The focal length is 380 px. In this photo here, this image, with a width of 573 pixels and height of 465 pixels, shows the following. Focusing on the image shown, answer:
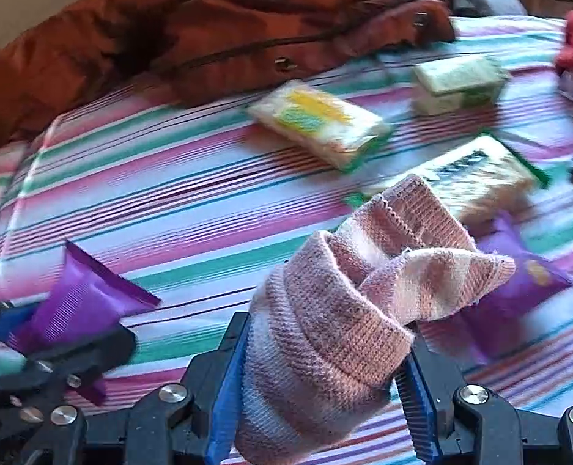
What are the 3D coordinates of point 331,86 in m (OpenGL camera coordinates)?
(0.036, 0.121, -0.294)

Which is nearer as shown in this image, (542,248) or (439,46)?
(542,248)

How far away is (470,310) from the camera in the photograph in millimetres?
154

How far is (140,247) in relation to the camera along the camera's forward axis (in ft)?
0.77

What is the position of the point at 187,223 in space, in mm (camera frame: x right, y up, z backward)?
(-64, 5, -239)

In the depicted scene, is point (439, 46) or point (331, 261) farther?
point (439, 46)

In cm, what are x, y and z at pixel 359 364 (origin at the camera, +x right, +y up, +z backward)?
(1.7, -3.2, -8.5)

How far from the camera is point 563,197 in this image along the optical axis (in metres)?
0.20

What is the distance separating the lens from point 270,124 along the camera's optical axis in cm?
26.4

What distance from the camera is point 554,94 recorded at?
251 mm

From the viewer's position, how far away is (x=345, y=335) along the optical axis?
0.09m

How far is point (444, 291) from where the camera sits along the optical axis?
105 mm

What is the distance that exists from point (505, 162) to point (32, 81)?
434mm

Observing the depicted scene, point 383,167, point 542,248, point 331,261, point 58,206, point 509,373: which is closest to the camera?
point 331,261

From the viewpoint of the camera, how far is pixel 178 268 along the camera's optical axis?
0.22 metres

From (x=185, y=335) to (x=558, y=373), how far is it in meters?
0.19

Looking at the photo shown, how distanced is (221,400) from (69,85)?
0.40 metres

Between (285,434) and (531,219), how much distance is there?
0.620ft

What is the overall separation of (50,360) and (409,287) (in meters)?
0.13

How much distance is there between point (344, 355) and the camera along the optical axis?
8.5 cm

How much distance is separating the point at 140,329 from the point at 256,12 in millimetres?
276

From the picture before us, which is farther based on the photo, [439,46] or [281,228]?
[439,46]

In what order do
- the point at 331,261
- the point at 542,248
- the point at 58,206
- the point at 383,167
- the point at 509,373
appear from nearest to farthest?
the point at 331,261
the point at 509,373
the point at 542,248
the point at 383,167
the point at 58,206
